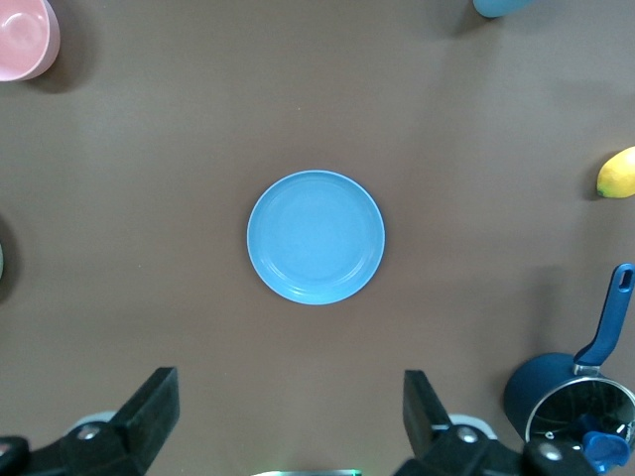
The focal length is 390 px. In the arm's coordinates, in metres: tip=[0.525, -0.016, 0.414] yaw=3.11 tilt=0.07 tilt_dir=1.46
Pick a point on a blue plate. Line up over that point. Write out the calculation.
Blue plate: at (316, 235)
Going straight down, the gripper lands at: (311, 227)
Offset right in the image ≈ 0.006 m
Offset up in the image ≈ -0.013 m
Image right, in the arm's axes = (cos(yaw), sin(yaw)) = (cos(3.11), sin(3.11)) = (-1.000, 0.032)
Image up, in the arm's axes = (-sin(yaw), cos(yaw)) = (-0.032, -1.000)
Move = offset right × image right + offset up × image up = 0.006 × (-1.000, 0.032) + (-0.013) × (-0.032, -1.000) = (-0.006, 0.013) m
Goal = tip + move = (0.525, -0.016) + (-0.006, 0.013) = (0.519, -0.003) m
Distance to move = √((-0.006)² + 0.013²) = 0.014 m
Lined up already (within 0.02 m)? 0.014 < 0.02, so yes
